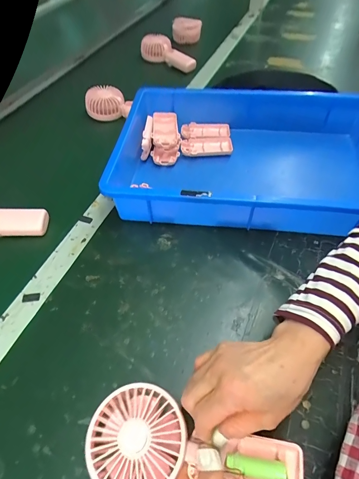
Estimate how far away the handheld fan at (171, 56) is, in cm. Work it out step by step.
Opposite edges: (140, 43), (196, 61)
Physical size ≈ 16.4 cm
Apparent size = √((196 − 140)² + (61 − 43)²) = 59 px
Focal length ≈ 300 px
Distance = focal length × physical size / apparent size = 300 × 16.4 / 59 = 83.4 cm
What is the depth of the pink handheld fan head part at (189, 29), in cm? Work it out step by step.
Opposite edges: (172, 28), (201, 28)
Physical size ≈ 9.4 cm
Apparent size = 201 − 172 = 29 px
Distance = focal length × physical size / apparent size = 300 × 9.4 / 29 = 97.2 cm
